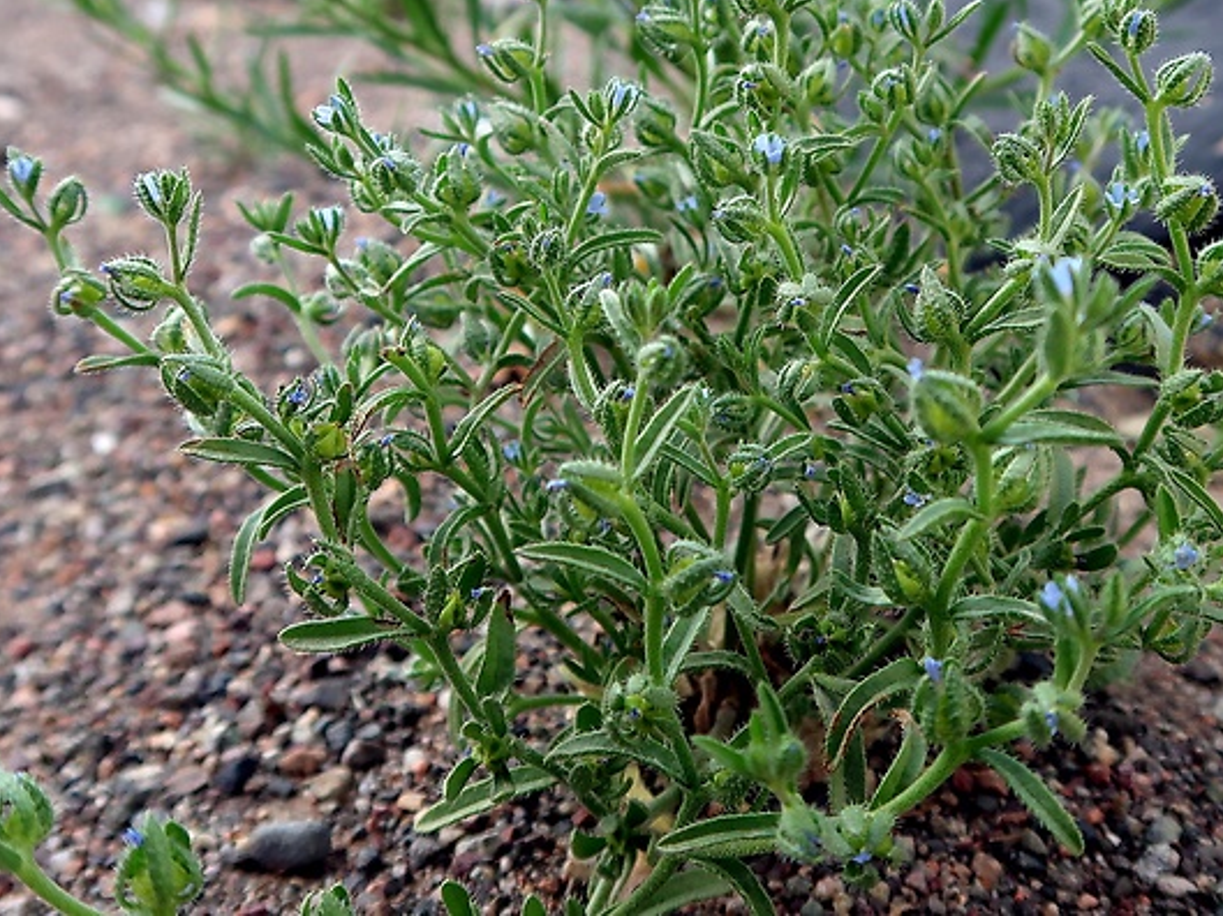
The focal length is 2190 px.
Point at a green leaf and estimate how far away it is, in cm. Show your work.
Location: (623, 752)
Opposite edges: (558, 743), (692, 773)
Apparent size = sqrt((692 - 558)^2 + (773 - 743)^2) = 137 px
True size: about 1.6 cm
Distance from the camera = focal length * true size / apparent size = 2190 * 1.6 / 137 = 25.6 cm
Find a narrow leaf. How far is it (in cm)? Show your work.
Location: (1036, 799)
Opposite edges: (990, 750), (1083, 852)
Apparent size = sqrt((1083 - 990)^2 + (852 - 750)^2) = 138 px
True size: about 1.5 cm
Distance from the camera = focal length * true size / apparent size = 2190 * 1.5 / 138 = 23.8 cm
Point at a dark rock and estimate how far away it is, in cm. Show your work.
Location: (287, 847)
Opposite edges: (234, 854), (331, 843)
Apparent size = sqrt((331 - 234)^2 + (854 - 843)^2) = 98 px
True size: about 1.3 cm
Distance from the camera = focal length * true size / apparent size = 2190 * 1.3 / 98 = 29.1 cm
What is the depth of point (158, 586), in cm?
37.1
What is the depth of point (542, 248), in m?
0.26
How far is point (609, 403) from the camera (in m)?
0.25
